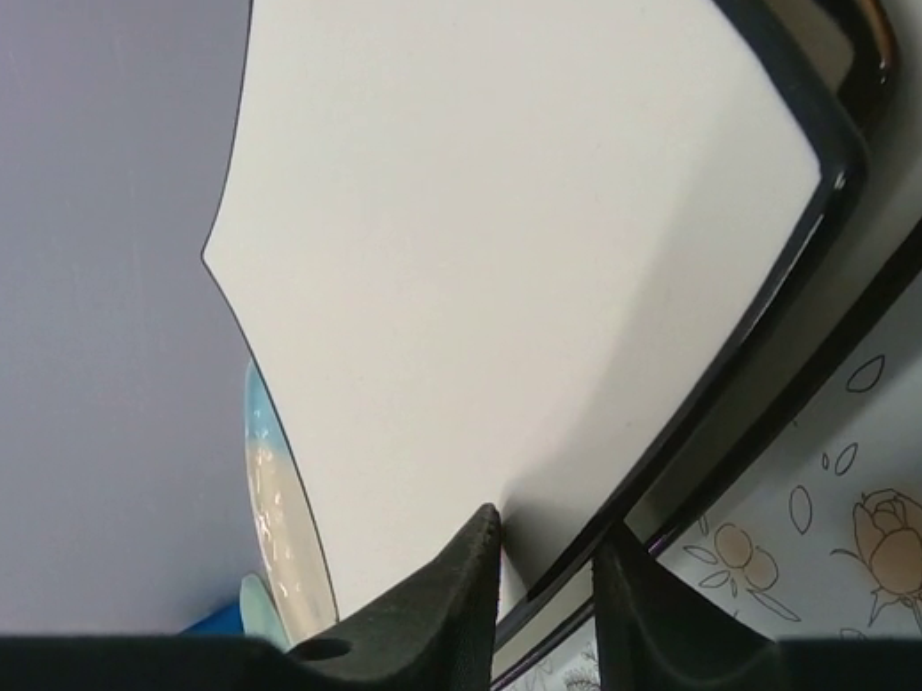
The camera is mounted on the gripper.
Along the gripper's pointing direction, the plate at (510, 224) lies ahead of the fingertips by 4 centimeters.
